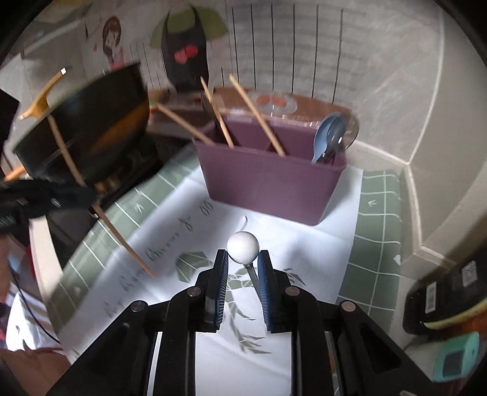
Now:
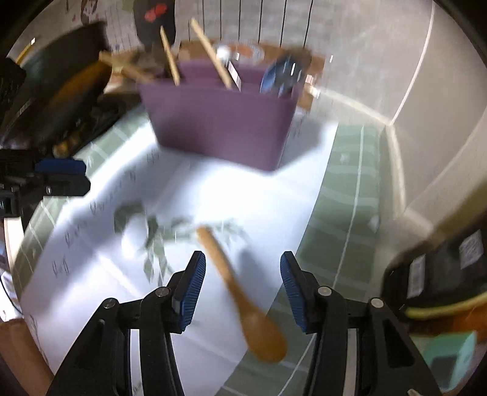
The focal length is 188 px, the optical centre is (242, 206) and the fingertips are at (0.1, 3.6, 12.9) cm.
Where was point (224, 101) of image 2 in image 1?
[279, 167]
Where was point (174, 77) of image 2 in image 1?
[226, 138]
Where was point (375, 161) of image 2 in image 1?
[396, 204]
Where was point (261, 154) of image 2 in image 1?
[309, 212]
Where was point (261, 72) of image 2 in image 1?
[308, 136]
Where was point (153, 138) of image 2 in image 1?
[205, 190]
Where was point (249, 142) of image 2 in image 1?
[299, 202]
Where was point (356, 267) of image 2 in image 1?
[385, 297]
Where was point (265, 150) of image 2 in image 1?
[312, 209]
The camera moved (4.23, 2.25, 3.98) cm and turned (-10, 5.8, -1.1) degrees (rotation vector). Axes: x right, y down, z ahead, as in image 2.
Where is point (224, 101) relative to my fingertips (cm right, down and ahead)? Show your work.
Same point in image 1: (279, 167)
Lens distortion: too large to triangulate
Depth by eye ≈ 15.5 cm
Right of the camera ≈ -1.7 cm
Down from the camera ≈ -9.8 cm
Offset = (right, down, depth) − fingertips = (-1.7, -9.8, 15.5) − (0.1, 3.6, 12.9) = (-1.8, -13.4, 2.6) cm
Between the fingers? no
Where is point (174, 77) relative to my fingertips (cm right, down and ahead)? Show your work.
Same point in image 1: (226, 138)
Lens distortion: too large to triangulate
Depth by eye ≈ 19.7 cm
Right of the camera ≈ -9.3 cm
Down from the camera ≈ -17.5 cm
Offset = (right, down, depth) − fingertips = (-9.3, -17.5, 19.7) − (0.1, 3.6, 12.9) = (-9.4, -21.1, 6.8) cm
Between the fingers? no
